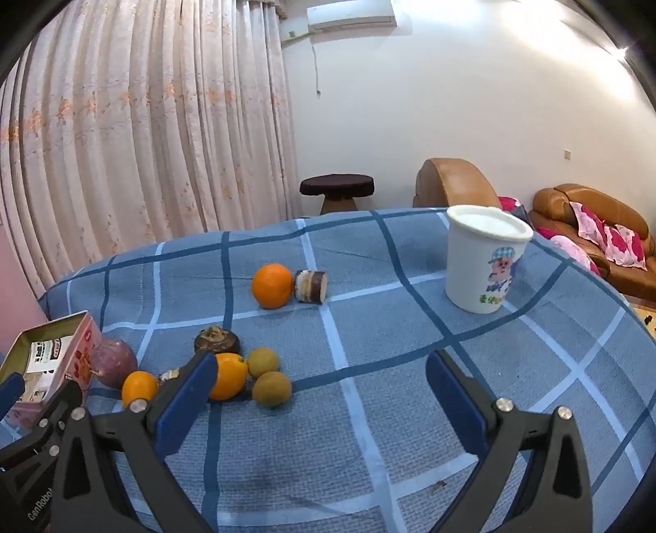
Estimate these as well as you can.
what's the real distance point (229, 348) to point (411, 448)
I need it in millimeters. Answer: Looks like 171 mm.
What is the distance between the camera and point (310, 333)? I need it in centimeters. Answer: Close to 24.3 cm.
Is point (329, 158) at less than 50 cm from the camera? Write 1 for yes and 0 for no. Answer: 0
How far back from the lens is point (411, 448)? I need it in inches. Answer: Point (411, 448) sits about 5.3 in away.
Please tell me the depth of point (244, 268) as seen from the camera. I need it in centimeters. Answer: That's 29.2 cm.
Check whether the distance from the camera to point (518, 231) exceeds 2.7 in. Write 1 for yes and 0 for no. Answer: 1
